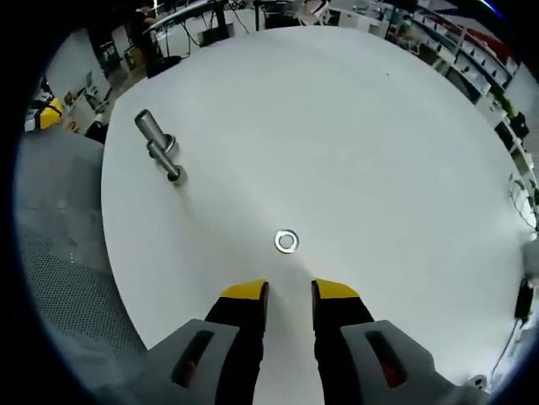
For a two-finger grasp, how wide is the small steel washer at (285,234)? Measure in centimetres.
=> It's about 2.0 centimeters across.
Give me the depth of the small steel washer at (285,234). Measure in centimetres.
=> Approximately 14.4 centimeters.
